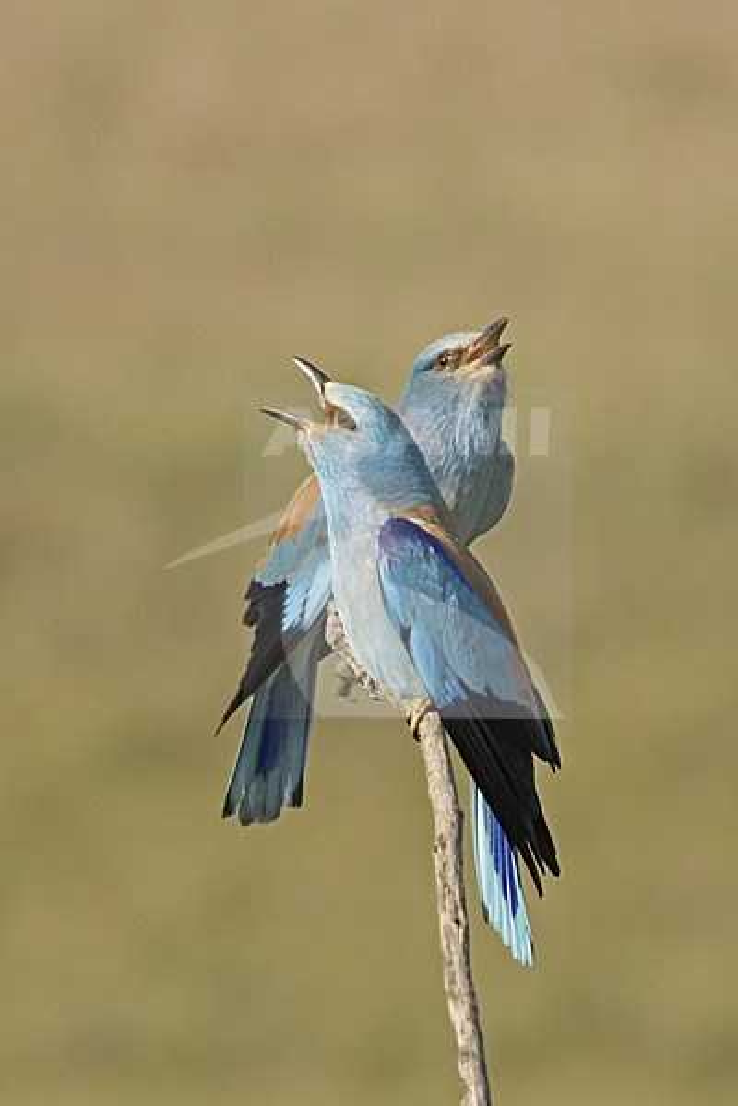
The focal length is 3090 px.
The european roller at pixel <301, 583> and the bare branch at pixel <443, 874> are twenty-nine centimetres apart.
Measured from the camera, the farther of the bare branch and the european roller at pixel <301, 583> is the european roller.
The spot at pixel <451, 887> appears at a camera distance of one hundred forty centimetres.
